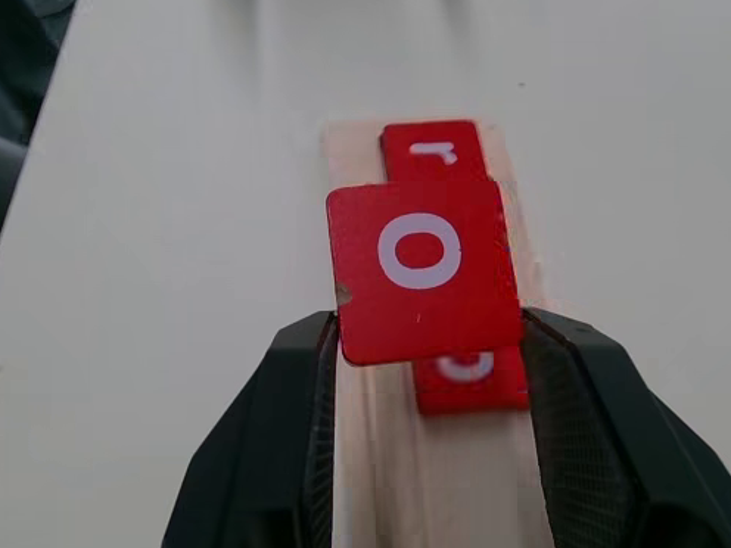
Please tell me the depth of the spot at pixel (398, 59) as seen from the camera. 0.213 m.
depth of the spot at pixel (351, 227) 0.098 m.
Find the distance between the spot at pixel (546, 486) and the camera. 0.087 m.
